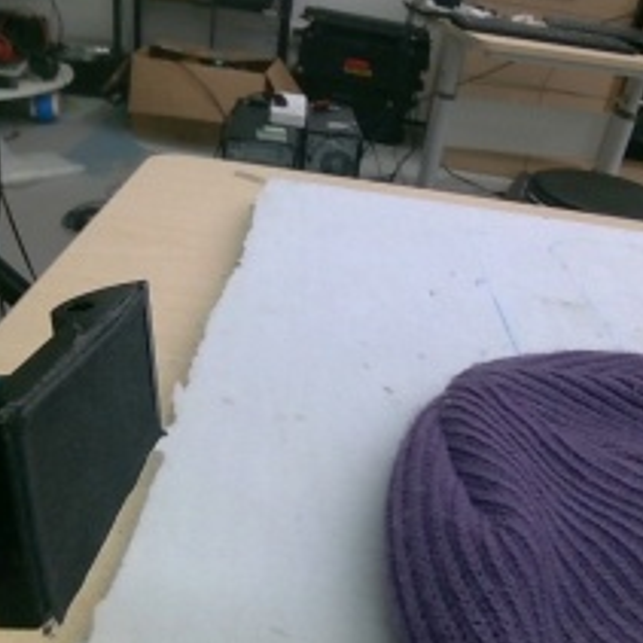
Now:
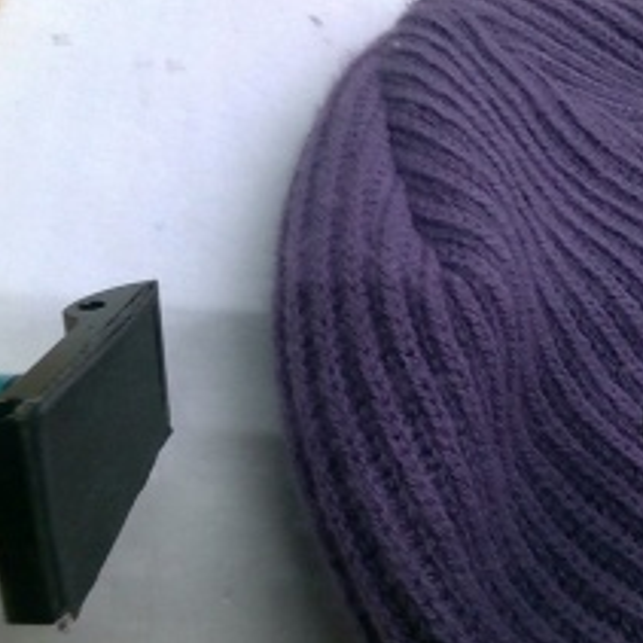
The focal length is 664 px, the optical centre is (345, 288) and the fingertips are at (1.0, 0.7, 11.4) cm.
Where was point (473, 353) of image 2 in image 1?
[518, 576]
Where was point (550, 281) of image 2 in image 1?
[562, 543]
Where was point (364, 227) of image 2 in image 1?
[441, 503]
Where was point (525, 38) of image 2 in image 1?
[527, 396]
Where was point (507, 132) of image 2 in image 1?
[523, 452]
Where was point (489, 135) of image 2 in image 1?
[511, 453]
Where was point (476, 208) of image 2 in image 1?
[509, 493]
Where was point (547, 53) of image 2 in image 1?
[542, 406]
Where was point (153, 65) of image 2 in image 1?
[287, 417]
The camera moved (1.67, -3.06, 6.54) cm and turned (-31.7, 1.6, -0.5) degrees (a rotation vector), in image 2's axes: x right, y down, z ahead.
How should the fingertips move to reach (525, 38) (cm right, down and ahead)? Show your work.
In image 1: (527, 396)
Lens distortion: small, but there's too little parallax to triangulate reliably
Depth ~ 15.8 cm
Right of the camera = (x - centre x) * depth / focal length = (525 - 345) * 15.8 / 664 = 4.3 cm
Down from the camera = (y - centre y) * depth / focal length = (38 - 288) * 15.8 / 664 = -5.9 cm
Offset = (right, down, depth) - fingertips = (4.3, -5.9, 15.8) - (1.0, 0.7, 11.4) = (3.3, -6.6, 4.4) cm
Would closing now pinch that exact spot? no
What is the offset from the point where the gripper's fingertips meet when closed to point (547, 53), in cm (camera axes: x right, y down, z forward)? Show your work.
In image 1: (542, 406)
Lens distortion: small, but there's too little parallax to triangulate reliably
Depth ~ 15.9 cm
Right of the camera = (x - centre x) * depth / focal length = (547 - 345) * 15.9 / 664 = 4.8 cm
Down from the camera = (y - centre y) * depth / focal length = (53 - 288) * 15.9 / 664 = -5.6 cm
Offset = (right, down, depth) - fingertips = (4.8, -5.6, 15.9) - (1.0, 0.7, 11.4) = (3.8, -6.3, 4.5) cm
Would closing now pinch that exact spot? no
